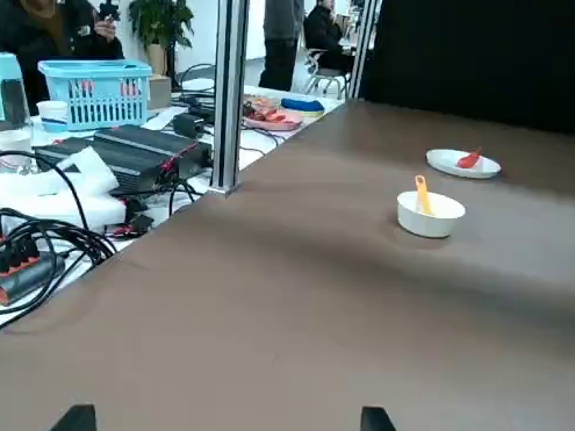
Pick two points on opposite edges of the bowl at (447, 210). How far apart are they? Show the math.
Real size ≈ 10.5 cm
Edges: (397, 211), (459, 218)
Size in pixels = √((459 - 397)² + (218 - 211)²) = 62 px
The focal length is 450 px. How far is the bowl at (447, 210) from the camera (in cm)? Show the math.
Distance = focal length · real size / size in pixels = 450 · 10.5 / 62 = 76.2 cm
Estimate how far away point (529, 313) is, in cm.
62.0
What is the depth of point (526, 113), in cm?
162.8
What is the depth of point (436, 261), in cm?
72.4
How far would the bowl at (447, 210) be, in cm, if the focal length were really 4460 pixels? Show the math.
Distance = focal length · real size / size in pixels = 4460 · 10.5 / 62 = 755.3 cm
